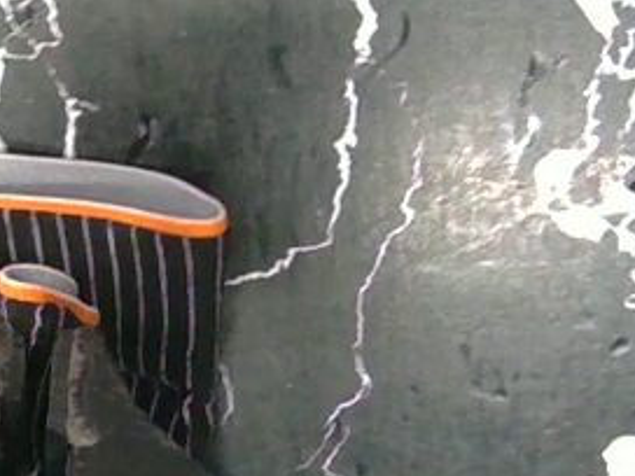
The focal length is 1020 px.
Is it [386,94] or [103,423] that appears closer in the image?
[103,423]

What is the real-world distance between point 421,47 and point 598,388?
0.071m

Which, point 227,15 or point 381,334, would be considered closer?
point 227,15

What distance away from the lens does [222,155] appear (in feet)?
0.588

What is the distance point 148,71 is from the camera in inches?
6.82

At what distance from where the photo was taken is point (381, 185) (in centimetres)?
18.2

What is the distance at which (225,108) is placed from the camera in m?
0.176

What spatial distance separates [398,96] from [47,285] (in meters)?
0.067

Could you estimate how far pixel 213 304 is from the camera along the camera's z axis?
0.590 ft

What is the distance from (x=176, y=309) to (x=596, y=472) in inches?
3.38

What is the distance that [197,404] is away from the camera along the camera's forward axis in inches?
7.43

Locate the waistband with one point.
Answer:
(45,323)

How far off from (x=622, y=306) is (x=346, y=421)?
5.3 centimetres

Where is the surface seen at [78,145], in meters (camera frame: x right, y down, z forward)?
(-0.043, -0.017, 0.178)

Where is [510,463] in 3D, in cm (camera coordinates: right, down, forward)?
(3.5, 4.2, 20.3)

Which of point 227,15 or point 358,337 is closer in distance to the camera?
point 227,15

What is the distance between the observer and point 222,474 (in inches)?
8.02

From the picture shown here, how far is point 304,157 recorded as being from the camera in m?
0.180
